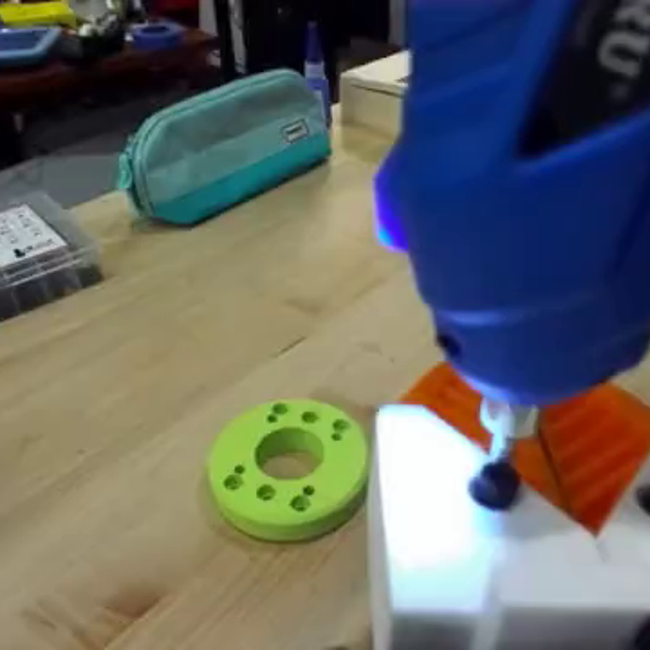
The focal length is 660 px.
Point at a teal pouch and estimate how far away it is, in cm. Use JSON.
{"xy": [235, 138], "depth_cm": 63.5}
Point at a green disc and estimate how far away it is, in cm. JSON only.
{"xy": [280, 508], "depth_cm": 33.3}
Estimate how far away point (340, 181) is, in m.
0.683
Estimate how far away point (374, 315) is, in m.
0.495
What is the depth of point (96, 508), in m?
0.359
